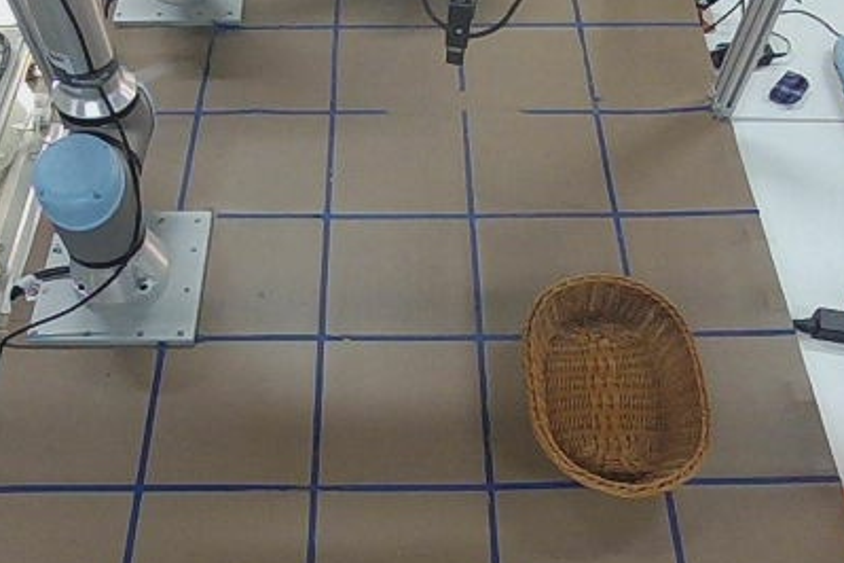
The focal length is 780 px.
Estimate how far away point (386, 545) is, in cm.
102.8
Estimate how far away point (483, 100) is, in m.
1.44
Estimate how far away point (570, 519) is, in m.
1.04
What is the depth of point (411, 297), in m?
1.22
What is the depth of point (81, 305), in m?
1.18
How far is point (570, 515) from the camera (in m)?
1.04
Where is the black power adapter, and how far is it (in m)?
(828, 320), 1.258 m
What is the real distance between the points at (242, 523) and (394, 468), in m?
0.22
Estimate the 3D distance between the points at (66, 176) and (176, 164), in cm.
35.5
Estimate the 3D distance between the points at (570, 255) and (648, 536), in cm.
47.3
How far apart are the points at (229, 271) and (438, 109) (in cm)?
50.8
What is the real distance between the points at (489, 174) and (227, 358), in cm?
55.7
